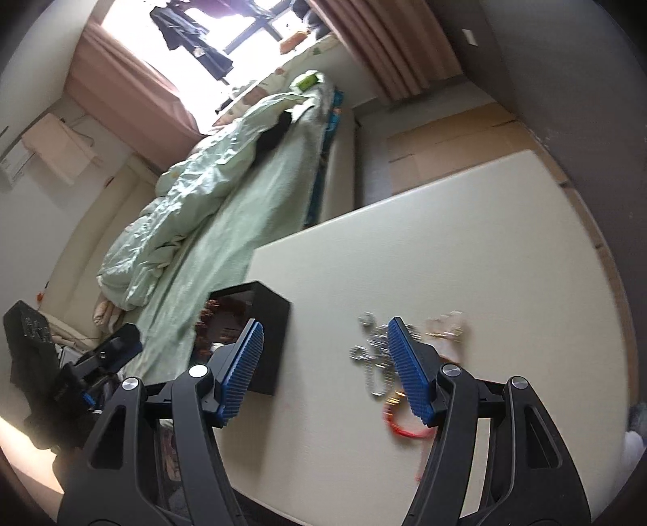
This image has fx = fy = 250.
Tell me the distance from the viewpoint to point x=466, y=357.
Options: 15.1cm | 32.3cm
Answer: 15.1cm
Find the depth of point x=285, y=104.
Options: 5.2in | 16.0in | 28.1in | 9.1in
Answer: 28.1in
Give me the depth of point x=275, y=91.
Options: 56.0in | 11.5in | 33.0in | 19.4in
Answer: 56.0in
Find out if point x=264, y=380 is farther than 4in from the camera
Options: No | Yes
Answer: Yes
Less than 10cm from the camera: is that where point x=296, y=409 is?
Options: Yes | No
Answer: No
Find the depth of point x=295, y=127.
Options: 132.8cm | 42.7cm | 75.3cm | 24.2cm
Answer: 75.3cm
